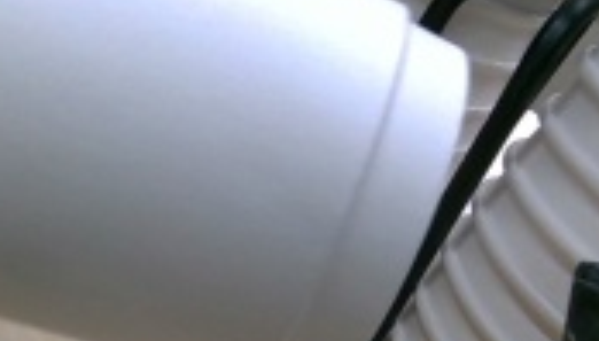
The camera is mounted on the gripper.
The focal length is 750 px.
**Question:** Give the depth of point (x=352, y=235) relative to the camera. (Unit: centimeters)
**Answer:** 10.1 cm

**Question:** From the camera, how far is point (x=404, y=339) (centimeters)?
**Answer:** 20.2 cm

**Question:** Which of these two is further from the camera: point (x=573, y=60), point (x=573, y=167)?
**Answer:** point (x=573, y=60)

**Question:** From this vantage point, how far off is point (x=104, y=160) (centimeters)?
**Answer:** 9.4 cm

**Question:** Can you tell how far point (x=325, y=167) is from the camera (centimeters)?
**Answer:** 9.9 cm

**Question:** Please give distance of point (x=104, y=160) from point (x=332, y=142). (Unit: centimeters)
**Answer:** 2.9 cm

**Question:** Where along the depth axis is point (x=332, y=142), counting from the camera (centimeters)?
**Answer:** 9.9 cm

